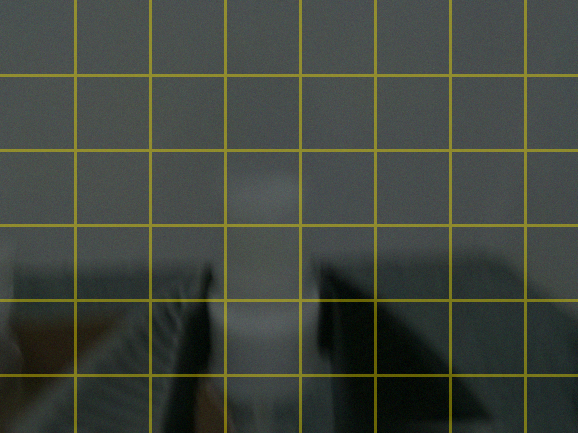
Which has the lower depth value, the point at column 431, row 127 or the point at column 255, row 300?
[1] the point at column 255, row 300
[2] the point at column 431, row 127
1
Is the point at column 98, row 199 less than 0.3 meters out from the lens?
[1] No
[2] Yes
1
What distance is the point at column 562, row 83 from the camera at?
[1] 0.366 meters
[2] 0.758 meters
2
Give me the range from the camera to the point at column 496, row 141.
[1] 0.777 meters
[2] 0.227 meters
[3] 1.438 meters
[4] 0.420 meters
1
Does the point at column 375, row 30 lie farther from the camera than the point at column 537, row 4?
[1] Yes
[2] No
2
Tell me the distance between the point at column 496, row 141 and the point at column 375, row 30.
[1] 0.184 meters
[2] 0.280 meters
2
